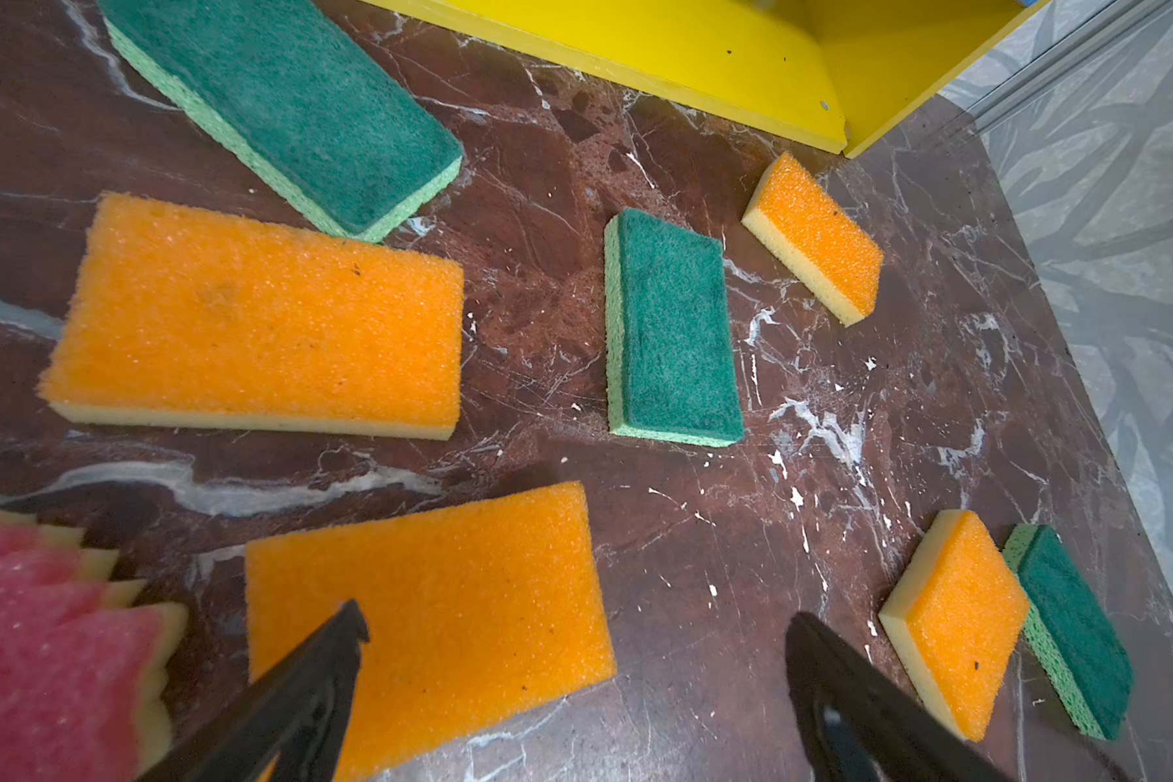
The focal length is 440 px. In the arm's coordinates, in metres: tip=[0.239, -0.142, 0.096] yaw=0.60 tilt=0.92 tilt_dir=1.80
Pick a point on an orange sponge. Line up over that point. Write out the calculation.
Orange sponge: pixel (436, 610)
Where the gripper would land: (479, 615)
Offset right in the picture ≈ -0.016 m
Offset up in the picture ≈ 0.002 m
Picture right, in the arm's axes = (cos(yaw), sin(yaw)) = (cos(0.60), sin(0.60)) = (0.825, 0.565)
Picture up, in the arm's axes = (-sin(yaw), cos(yaw)) = (-0.565, 0.825)
Move = offset right × picture right + offset up × picture up = -0.016 × (0.825, 0.565) + 0.002 × (-0.565, 0.825) = (-0.014, -0.007) m
Goal = tip + move = (0.239, -0.142) + (-0.014, -0.007) = (0.225, -0.149) m
Distance to move = √((-0.014)² + (-0.007)²) = 0.016 m
Lined up before the move (within 0.02 m)? 0.016 < 0.02, so yes
